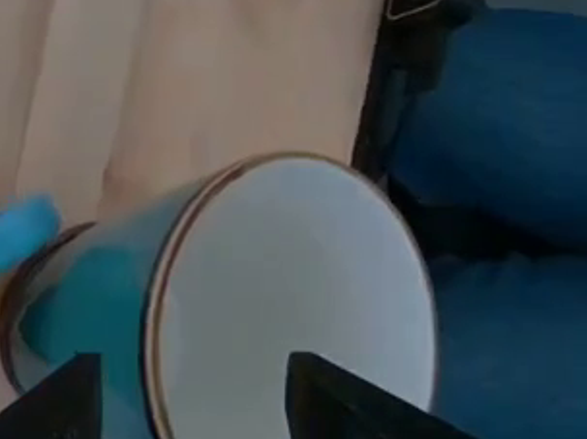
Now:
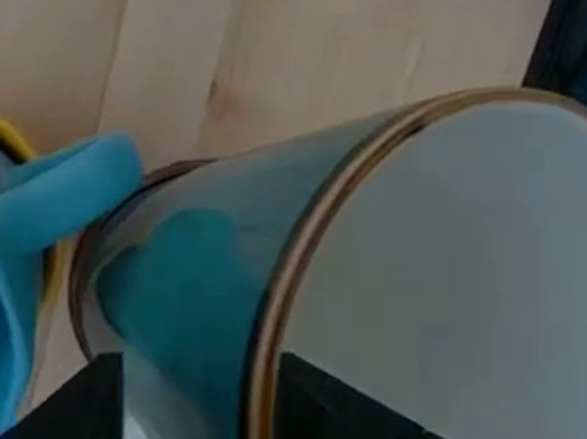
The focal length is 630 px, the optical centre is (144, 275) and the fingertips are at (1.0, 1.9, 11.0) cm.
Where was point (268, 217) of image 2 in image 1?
[148, 243]
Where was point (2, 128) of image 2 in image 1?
out of view
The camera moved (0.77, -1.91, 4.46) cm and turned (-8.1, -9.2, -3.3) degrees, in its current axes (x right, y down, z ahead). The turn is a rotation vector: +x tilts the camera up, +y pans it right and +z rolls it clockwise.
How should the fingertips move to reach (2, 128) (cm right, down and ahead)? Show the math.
Match in image 1: out of view, so can't triangulate
Depth by eye ≈ 19.5 cm
Right of the camera = (x - centre x) × depth / focal length = (2 - 144) × 19.5 / 630 = -4.4 cm
Down from the camera = (y - centre y) × depth / focal length = (128 - 275) × 19.5 / 630 = -4.5 cm
From the fingertips = (right, down, depth) - fingertips = (-4.4, -4.5, 19.5) - (1.0, 1.9, 11.0) = (-5.4, -6.4, 8.5) cm
Would the fingertips close on that exact spot? no
